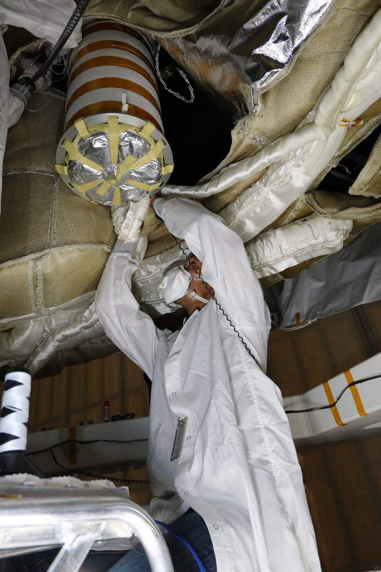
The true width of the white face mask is 14cm.
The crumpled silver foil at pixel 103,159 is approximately 30cm in width.
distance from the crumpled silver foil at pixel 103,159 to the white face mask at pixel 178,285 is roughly 51cm
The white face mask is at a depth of 214cm.
